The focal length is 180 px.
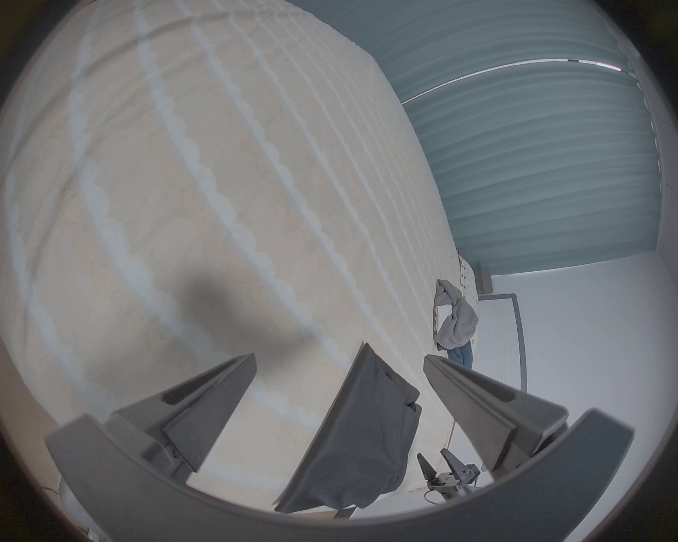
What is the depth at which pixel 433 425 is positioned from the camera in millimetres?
517

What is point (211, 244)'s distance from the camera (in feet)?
0.39

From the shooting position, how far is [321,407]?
0.17 metres

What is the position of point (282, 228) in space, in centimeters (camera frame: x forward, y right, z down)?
(16.7, -5.2, -4.0)

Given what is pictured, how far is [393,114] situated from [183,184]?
806 millimetres

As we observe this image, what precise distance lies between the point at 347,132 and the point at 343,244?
0.22 metres

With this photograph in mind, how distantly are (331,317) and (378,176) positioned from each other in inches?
11.47

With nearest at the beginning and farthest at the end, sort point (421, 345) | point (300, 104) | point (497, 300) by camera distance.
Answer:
point (300, 104)
point (421, 345)
point (497, 300)

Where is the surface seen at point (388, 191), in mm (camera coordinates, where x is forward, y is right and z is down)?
(365, 109, -171)

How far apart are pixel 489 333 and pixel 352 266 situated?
147.3 cm

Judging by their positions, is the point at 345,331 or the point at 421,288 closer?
the point at 345,331

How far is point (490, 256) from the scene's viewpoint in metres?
1.45

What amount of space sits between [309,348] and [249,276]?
91mm

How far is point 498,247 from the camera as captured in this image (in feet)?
4.39

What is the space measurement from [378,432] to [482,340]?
1.33 metres

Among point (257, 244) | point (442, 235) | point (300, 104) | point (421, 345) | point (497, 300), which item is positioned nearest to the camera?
point (257, 244)

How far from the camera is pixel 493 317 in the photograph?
1152 mm

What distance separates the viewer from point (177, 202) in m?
0.10

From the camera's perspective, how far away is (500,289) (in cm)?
133.3

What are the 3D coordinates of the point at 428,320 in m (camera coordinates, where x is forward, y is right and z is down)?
(0.472, 0.255, 0.138)

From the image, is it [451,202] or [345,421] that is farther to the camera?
[451,202]

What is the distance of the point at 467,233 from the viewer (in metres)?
1.39

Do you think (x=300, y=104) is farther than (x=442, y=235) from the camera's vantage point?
No
